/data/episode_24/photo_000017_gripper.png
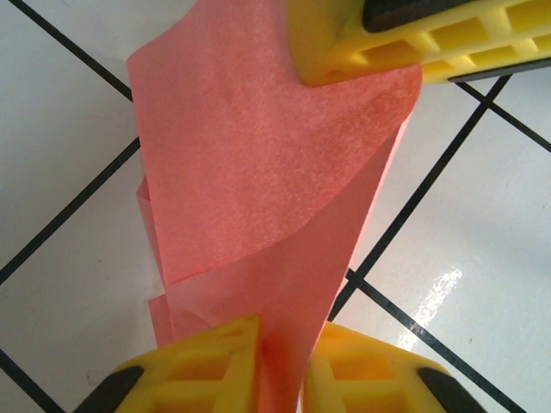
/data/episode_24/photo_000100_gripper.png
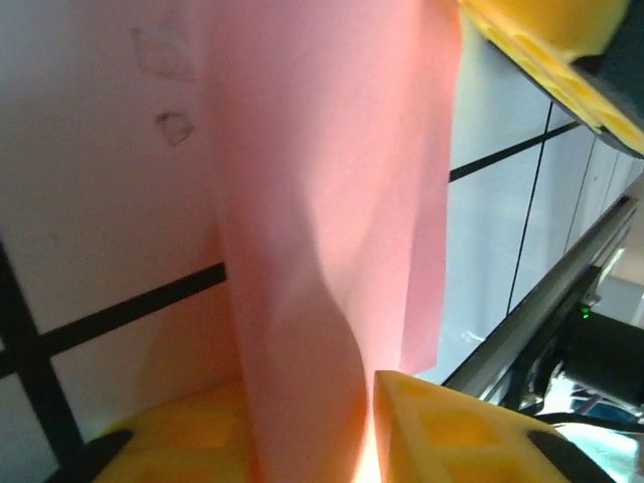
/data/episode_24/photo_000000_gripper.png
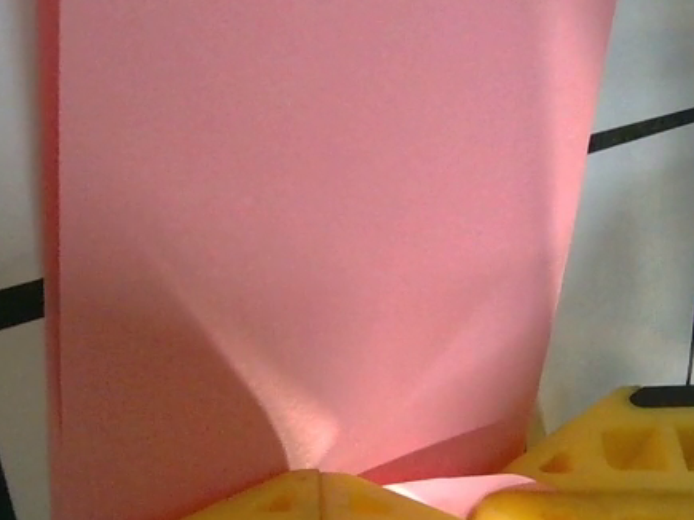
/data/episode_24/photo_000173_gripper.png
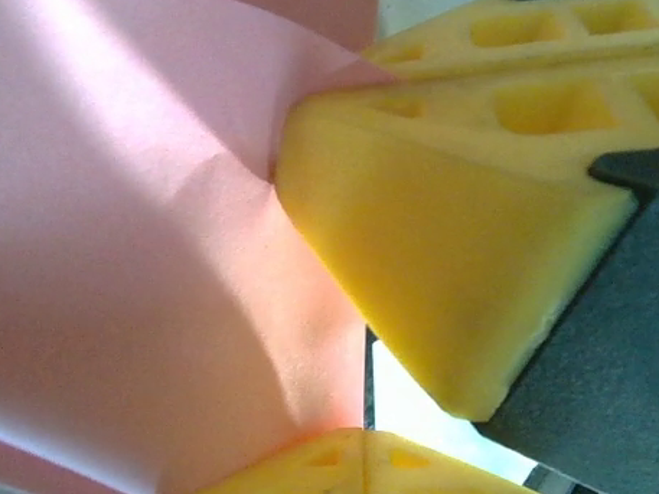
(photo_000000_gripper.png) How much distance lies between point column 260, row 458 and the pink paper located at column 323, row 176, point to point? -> My estimate is 4.0 cm.
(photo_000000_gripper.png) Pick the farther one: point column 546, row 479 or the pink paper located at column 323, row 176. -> Point column 546, row 479 is the more distant one.
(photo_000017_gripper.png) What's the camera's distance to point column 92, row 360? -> Its depth is about 11.7 cm.
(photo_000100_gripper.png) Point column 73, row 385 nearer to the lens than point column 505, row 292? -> Yep
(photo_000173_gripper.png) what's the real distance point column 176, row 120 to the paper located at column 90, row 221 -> Looks like 1.4 cm.
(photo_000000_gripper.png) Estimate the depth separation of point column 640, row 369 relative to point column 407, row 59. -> It's 8.7 cm deeper.
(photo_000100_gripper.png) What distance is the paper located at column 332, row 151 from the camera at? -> Approximately 8.0 cm.
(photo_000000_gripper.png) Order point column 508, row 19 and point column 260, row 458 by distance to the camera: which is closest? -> That's point column 260, row 458.
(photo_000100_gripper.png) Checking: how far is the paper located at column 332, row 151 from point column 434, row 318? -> I'd say 8.1 cm.
